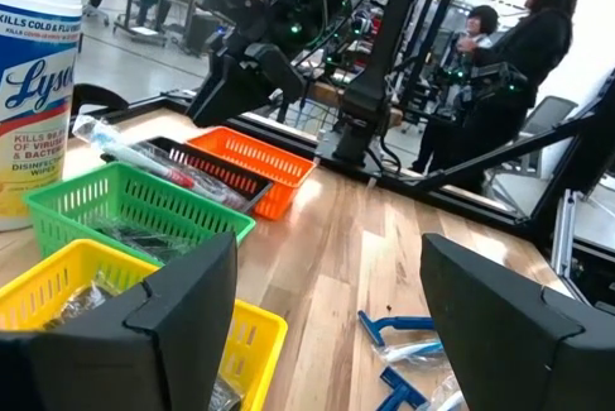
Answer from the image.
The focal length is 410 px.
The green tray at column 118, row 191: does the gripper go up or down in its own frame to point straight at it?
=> down
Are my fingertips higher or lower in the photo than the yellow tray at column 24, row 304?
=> higher
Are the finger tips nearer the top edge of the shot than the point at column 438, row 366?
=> yes
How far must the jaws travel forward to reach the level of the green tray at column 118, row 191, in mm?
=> 281 mm
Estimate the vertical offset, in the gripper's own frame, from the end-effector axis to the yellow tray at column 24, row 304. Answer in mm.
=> down: 89 mm
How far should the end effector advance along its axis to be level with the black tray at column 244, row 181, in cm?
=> 37.1 cm
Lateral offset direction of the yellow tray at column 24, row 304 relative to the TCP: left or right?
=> left
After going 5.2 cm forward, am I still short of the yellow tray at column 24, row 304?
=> yes
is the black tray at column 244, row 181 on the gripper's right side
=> no
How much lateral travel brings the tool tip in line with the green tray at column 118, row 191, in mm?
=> left: 187 mm
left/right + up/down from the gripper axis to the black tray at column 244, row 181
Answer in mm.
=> left: 74 mm, down: 107 mm
